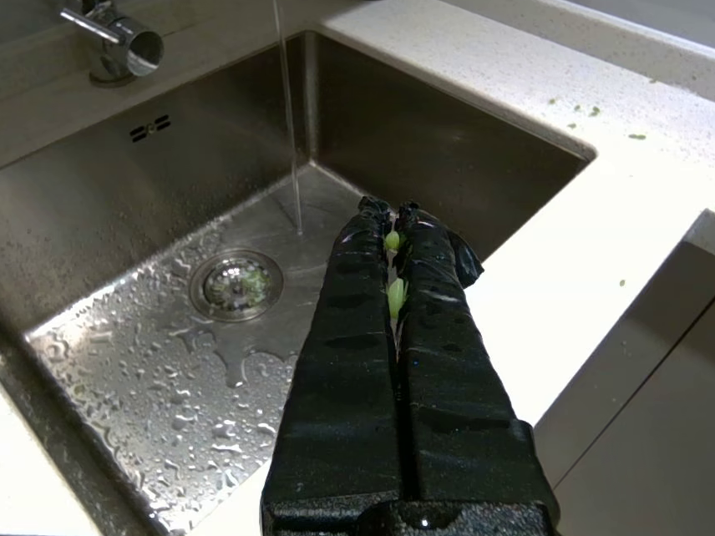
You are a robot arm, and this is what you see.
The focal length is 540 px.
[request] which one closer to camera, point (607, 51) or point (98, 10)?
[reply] point (98, 10)
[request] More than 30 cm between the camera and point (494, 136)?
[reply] yes
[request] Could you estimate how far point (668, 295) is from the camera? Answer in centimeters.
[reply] 54.5 cm
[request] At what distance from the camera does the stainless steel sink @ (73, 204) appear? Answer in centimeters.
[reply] 56.1 cm
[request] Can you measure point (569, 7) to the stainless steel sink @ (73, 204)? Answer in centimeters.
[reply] 59.1 cm
